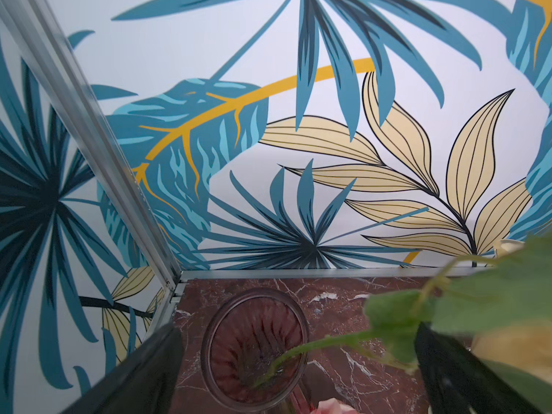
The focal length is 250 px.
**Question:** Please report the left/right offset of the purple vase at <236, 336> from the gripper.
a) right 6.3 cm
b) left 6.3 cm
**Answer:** b

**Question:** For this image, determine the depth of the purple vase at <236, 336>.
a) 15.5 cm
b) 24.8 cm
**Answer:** b

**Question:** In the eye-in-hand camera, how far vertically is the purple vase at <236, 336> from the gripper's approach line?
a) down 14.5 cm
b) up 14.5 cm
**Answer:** a

